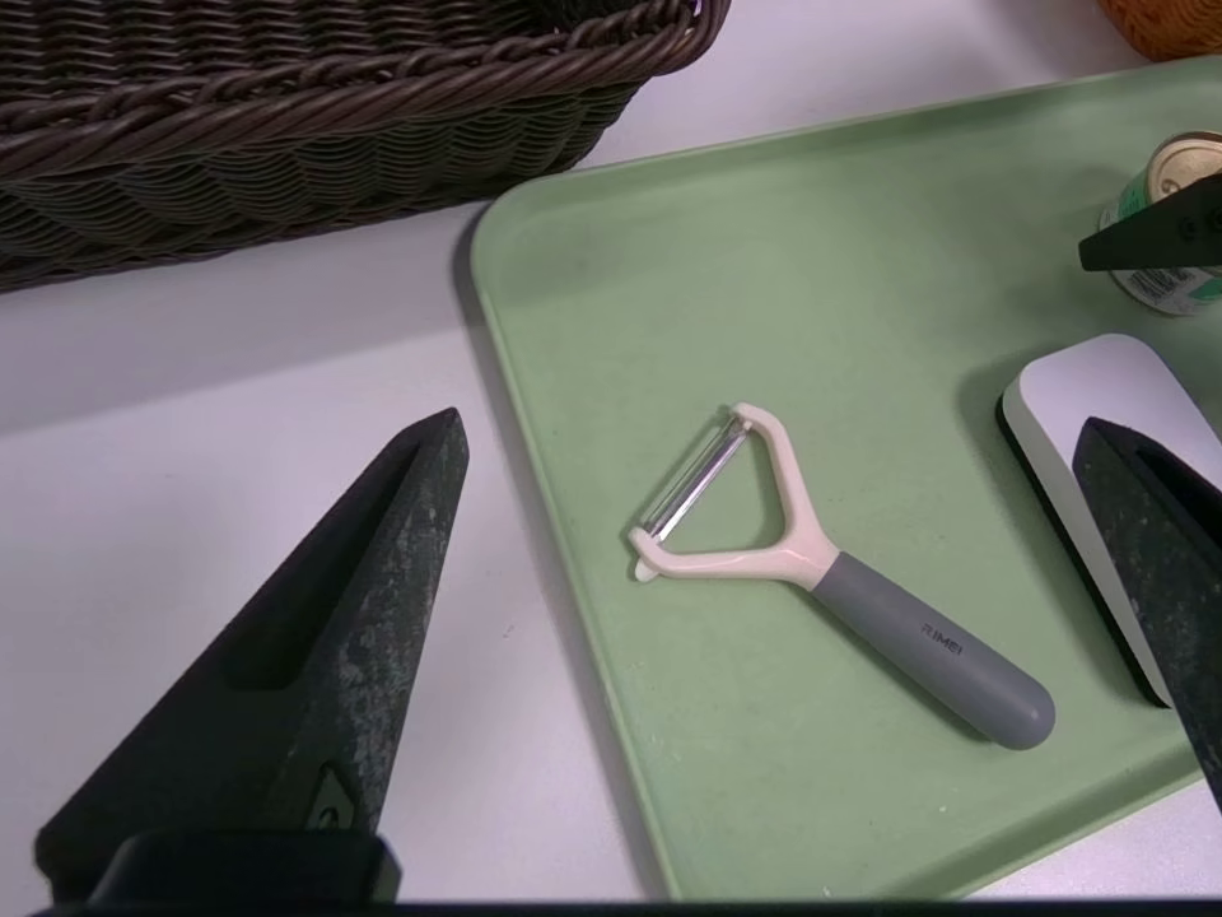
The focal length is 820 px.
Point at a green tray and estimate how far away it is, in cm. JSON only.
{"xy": [826, 275], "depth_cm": 31.5}
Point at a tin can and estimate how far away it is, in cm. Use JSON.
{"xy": [1194, 154], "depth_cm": 32.1}
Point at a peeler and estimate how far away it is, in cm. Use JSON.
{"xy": [968, 676], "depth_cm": 25.1}
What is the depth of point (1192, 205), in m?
0.26
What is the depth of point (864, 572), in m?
0.26
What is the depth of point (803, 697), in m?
0.26
